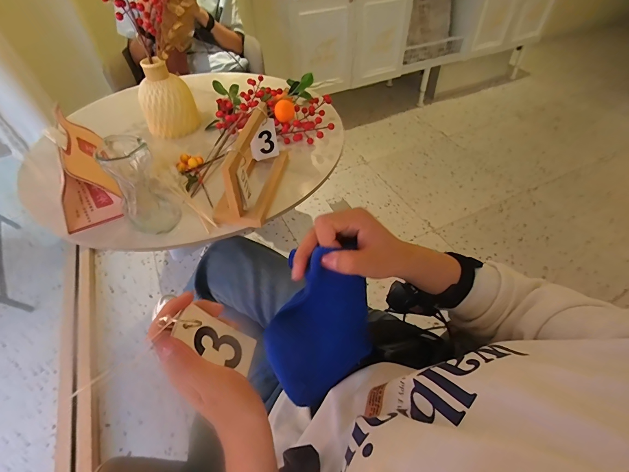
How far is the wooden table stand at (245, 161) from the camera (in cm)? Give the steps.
Edges: (263, 104), (219, 224)
Real size ~ 22.1 cm
Size in the image = sqrt((263 - 219)**2 + (224 - 104)**2) = 128 px
Focal length ~ 320 px
Distance from the camera = focal length * real size / size in the image = 320 * 22.1 / 128 = 55.2 cm
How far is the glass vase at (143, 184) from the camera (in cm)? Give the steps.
Edges: (111, 135), (164, 233)
Real size ~ 17.4 cm
Size in the image = sqrt((164 - 111)**2 + (233 - 135)**2) = 111 px
Distance from the camera = focal length * real size / size in the image = 320 * 17.4 / 111 = 50.2 cm
